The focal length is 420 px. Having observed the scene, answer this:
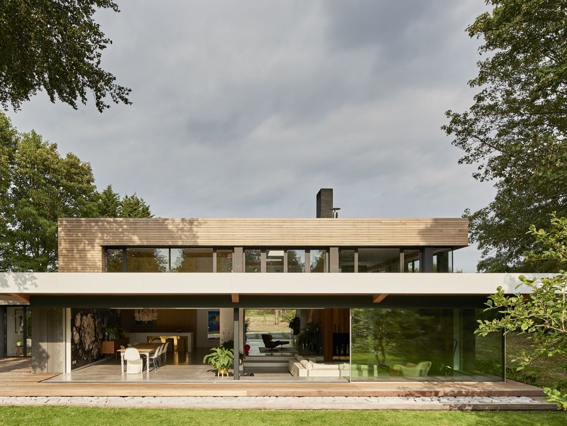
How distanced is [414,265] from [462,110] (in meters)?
6.76

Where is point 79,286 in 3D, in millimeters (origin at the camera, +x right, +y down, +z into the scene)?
(-5085, 1835, 10064)

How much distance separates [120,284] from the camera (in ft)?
33.2

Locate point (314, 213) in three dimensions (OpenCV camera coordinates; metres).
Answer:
(1.43, 0.00, 20.05)

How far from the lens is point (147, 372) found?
11795 millimetres

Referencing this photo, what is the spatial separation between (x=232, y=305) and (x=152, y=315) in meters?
8.44

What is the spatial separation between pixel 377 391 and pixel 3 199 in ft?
71.4

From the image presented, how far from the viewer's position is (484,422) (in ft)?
27.6

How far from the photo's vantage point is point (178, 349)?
1664cm

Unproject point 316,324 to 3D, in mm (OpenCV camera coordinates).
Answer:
(1179, 4079, 15531)

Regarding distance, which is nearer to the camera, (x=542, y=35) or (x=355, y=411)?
(x=355, y=411)

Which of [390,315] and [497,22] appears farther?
[497,22]

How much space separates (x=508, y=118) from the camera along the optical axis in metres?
17.5

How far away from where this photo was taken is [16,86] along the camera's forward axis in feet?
28.3

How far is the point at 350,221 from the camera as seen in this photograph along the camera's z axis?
1522cm

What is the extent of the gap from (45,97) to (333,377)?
32.9ft

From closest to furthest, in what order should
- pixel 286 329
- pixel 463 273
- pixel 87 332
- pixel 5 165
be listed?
pixel 463 273
pixel 87 332
pixel 286 329
pixel 5 165

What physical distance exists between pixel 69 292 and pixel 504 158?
13663 mm

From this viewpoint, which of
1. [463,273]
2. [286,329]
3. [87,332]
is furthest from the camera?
[286,329]

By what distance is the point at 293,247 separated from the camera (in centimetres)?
1511

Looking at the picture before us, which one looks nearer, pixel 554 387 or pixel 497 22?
pixel 554 387

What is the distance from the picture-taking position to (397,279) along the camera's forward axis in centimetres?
1059

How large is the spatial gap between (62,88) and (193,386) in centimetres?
753
